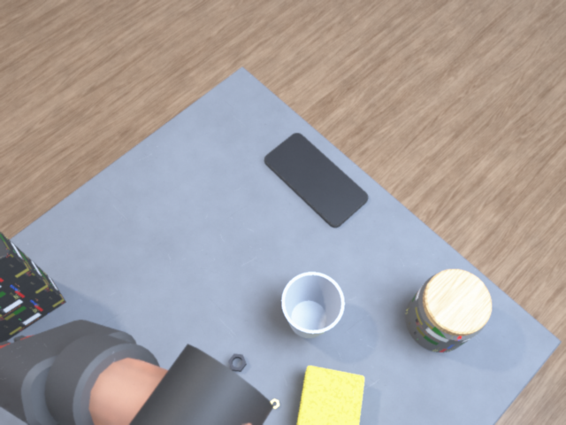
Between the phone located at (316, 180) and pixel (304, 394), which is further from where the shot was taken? The phone located at (316, 180) is further.
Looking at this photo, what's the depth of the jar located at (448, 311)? Somewhere near 25.2 inches.
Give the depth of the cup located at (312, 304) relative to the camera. 29.0 inches.
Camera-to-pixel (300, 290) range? The depth is 27.8 inches.
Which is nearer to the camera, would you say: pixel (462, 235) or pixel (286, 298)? Pixel (286, 298) is closer.
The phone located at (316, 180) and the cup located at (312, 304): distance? ~7.0 inches
